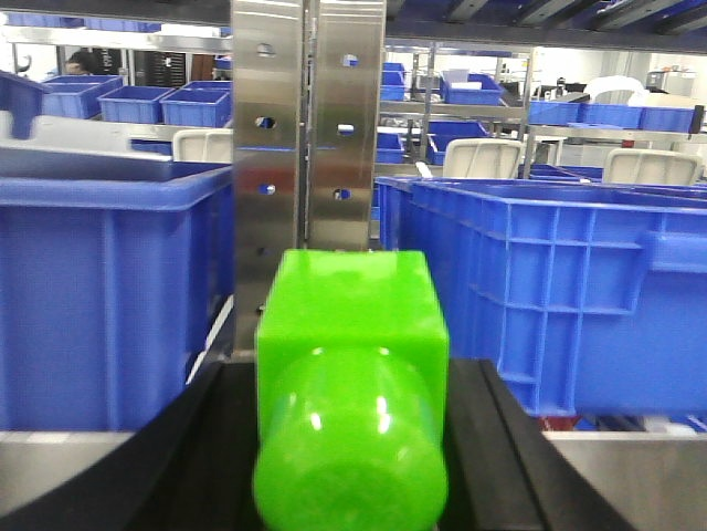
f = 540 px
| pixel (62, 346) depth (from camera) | 12.2 in |
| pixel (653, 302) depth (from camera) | 15.1 in |
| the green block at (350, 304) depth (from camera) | 3.7 in |
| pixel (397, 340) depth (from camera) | 3.4 in |
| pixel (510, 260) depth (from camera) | 14.8 in |
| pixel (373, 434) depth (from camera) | 3.0 in |
